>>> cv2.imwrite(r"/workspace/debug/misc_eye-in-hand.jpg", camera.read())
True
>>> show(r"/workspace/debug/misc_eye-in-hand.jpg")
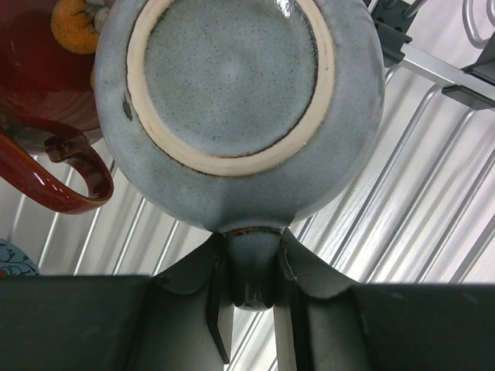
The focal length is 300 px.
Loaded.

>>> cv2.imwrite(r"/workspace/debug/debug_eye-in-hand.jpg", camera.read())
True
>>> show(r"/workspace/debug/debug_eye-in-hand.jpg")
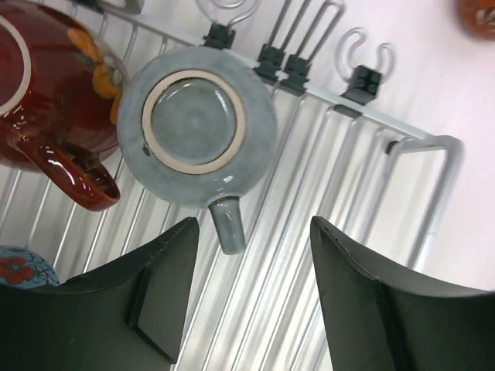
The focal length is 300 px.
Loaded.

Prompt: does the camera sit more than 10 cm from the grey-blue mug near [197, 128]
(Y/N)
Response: Y

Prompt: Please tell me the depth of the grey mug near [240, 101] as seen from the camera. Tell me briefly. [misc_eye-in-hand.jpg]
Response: 7.6 cm, roughly.

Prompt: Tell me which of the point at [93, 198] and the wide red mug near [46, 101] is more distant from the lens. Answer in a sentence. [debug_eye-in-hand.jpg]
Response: The point at [93, 198] sits farther back.

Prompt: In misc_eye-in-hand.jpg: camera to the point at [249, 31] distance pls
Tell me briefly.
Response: Roughly 7.2 cm from the viewpoint.

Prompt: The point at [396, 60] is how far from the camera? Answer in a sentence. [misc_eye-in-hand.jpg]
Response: The point at [396, 60] sits about 13.4 cm away.

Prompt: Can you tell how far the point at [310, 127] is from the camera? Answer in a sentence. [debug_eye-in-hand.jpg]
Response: Its depth is about 29.5 cm.

